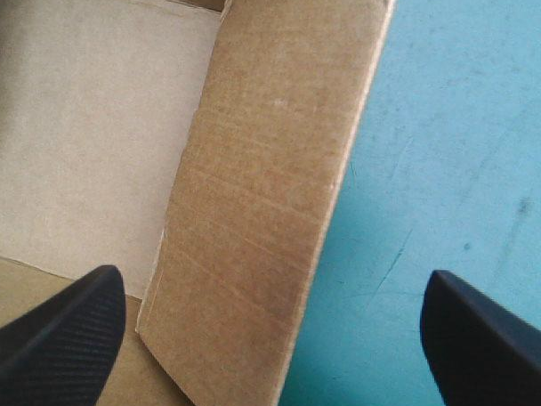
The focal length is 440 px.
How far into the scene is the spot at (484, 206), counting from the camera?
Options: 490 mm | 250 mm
250 mm
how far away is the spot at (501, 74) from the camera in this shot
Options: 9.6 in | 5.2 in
9.6 in
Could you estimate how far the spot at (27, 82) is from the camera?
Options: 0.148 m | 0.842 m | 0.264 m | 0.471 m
0.264 m
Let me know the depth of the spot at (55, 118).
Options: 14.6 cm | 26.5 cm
26.5 cm
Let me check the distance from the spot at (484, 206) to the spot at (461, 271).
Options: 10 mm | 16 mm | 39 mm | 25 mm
39 mm
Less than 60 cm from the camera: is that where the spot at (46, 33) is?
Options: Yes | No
Yes
